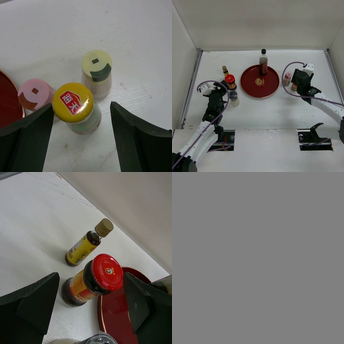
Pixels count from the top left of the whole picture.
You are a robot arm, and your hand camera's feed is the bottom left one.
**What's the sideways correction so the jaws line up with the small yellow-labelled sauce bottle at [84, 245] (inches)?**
left 0.7 inches

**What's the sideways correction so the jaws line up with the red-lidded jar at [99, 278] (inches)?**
right 0.5 inches

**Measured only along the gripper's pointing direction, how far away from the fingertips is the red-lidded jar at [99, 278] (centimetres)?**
3.3 centimetres

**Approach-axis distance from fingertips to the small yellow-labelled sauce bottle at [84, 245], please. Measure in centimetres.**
13.2 centimetres

